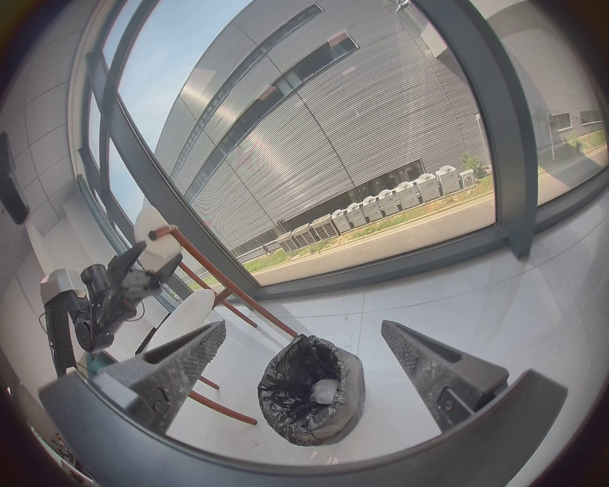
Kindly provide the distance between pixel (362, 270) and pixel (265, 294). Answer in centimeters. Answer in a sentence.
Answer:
The 3D distance between pixel (362, 270) and pixel (265, 294) comes to 66.5 centimetres.
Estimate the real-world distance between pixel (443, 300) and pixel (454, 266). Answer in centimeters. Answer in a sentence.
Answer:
The vector from pixel (443, 300) to pixel (454, 266) has a length of 16.5 centimetres.
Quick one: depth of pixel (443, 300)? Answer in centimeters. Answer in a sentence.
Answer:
The distance from the camera to pixel (443, 300) comes out to 45.2 centimetres.
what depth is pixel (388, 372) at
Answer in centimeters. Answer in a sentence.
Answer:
Measured from the camera, pixel (388, 372) is 39.4 centimetres away.
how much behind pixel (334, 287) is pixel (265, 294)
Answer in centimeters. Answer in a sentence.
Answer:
Relative to the camera, pixel (265, 294) is deeper than pixel (334, 287) by 28.3 centimetres.
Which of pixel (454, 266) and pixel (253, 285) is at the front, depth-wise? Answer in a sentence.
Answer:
Comparing pixel (454, 266) and pixel (253, 285), the smaller distance from the camera belongs to pixel (454, 266).
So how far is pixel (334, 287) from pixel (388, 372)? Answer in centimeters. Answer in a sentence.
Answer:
In the real scene, pixel (334, 287) and pixel (388, 372) are separated by 44.7 centimetres, point to point.
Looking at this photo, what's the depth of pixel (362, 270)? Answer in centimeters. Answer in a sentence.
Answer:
Along the camera's viewing axis, pixel (362, 270) is 74.2 centimetres out.
